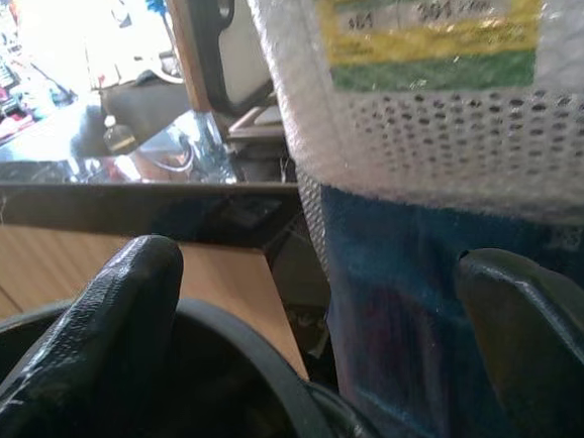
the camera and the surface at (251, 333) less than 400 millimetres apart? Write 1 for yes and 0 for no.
1
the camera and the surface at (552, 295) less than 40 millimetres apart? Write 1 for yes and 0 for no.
0
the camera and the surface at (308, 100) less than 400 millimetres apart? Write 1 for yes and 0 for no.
1
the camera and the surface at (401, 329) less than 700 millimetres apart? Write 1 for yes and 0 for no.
1
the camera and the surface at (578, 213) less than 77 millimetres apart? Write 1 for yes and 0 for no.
0
